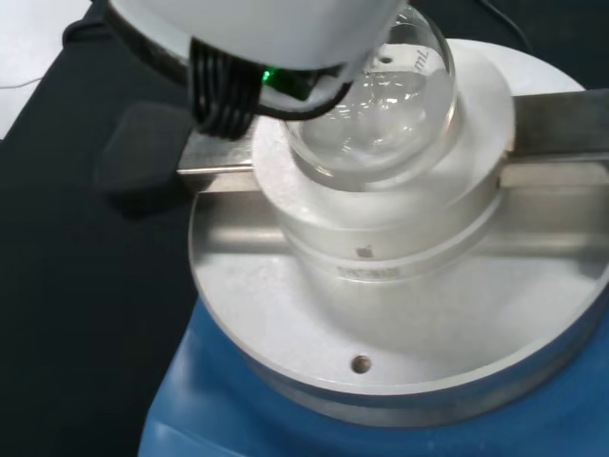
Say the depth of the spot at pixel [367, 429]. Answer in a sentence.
The spot at pixel [367, 429] sits 184mm from the camera.
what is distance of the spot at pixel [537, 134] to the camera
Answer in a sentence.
The camera sees the spot at pixel [537, 134] at a depth of 163mm.
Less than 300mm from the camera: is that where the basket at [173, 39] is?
The camera can't see the basket from here.
